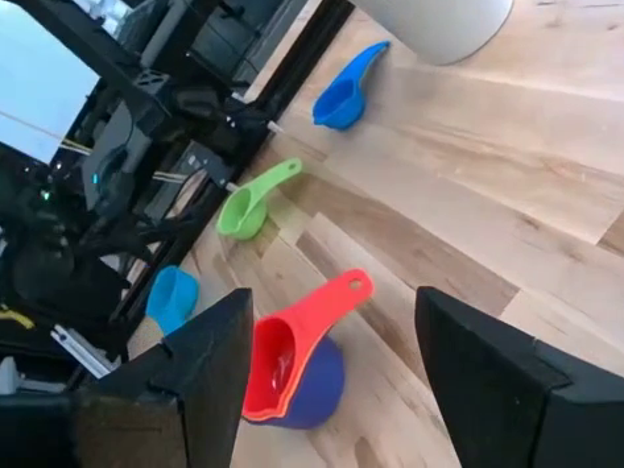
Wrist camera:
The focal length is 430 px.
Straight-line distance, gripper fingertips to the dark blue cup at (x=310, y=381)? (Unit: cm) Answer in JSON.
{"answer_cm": 21.7}
